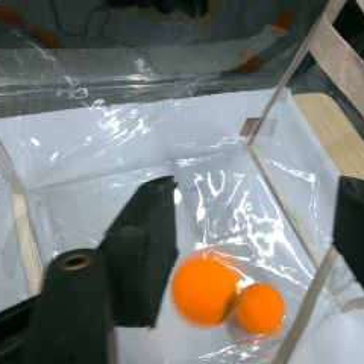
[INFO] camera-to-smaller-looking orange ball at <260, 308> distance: 263 millimetres
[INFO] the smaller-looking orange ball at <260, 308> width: 38 millimetres
